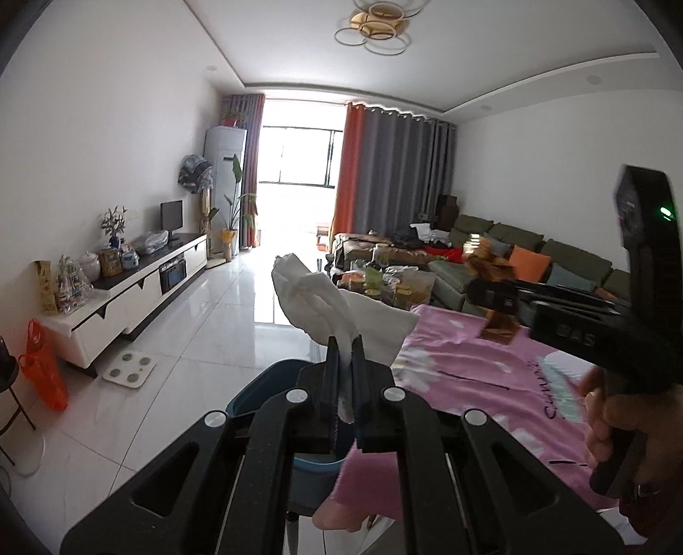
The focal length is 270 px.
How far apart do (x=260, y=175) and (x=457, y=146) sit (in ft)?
10.336

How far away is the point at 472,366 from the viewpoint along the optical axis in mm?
381

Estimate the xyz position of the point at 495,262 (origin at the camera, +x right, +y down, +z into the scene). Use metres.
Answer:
(0.112, -0.011, 0.169)

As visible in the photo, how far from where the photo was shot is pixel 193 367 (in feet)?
4.108

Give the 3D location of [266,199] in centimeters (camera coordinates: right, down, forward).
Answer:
(-117.4, -121.3, 390.9)

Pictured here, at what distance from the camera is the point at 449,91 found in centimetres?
245.1

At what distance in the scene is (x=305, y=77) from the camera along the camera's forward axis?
2.575m

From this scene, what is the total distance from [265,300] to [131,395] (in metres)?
1.491

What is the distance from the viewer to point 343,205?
373.6 cm

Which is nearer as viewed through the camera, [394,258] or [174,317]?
[174,317]

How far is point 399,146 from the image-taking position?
11.666ft

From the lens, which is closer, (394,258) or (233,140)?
(394,258)

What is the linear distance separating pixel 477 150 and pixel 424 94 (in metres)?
1.080

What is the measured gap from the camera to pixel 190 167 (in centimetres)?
250.2

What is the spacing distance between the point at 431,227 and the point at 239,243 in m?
2.765

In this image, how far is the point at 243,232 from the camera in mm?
3578

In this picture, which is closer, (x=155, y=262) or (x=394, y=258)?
(x=155, y=262)
